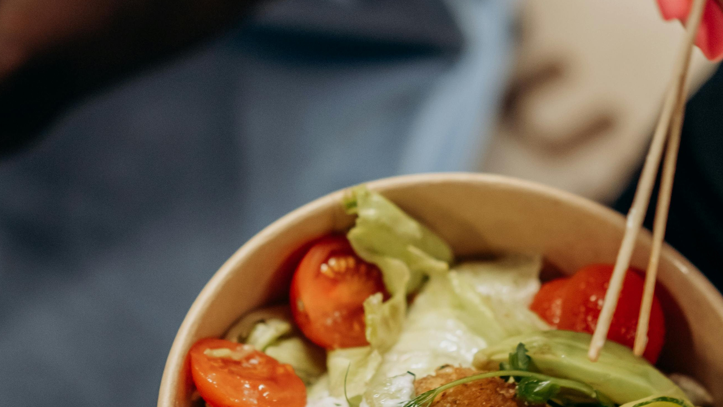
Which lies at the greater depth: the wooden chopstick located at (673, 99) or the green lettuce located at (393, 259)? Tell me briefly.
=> Farther: the green lettuce
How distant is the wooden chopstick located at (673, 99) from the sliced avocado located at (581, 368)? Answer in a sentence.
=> It's about 6.5 centimetres.
